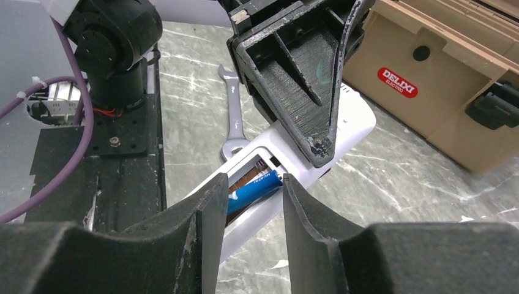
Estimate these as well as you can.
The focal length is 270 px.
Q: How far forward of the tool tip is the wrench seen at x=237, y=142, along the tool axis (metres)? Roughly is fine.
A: 0.16 m
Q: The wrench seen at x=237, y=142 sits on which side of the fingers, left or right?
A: left
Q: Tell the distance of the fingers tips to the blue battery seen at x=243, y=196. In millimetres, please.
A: 11 mm
